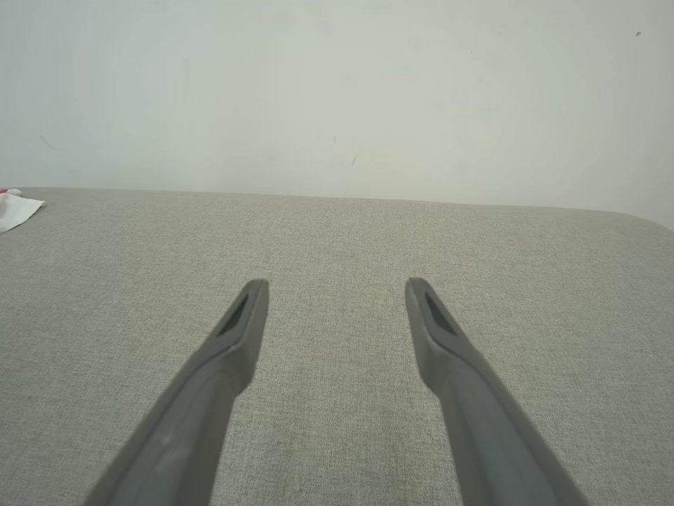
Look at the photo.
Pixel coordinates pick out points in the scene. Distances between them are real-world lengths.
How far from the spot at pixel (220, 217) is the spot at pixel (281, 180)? About 24.0cm.
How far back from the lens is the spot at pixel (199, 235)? About 33.7cm.
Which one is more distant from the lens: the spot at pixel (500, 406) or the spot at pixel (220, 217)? The spot at pixel (220, 217).
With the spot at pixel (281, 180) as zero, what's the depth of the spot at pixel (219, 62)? About -9.4cm.
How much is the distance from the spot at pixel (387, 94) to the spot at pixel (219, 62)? About 24.9cm.
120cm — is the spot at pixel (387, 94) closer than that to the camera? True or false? True.
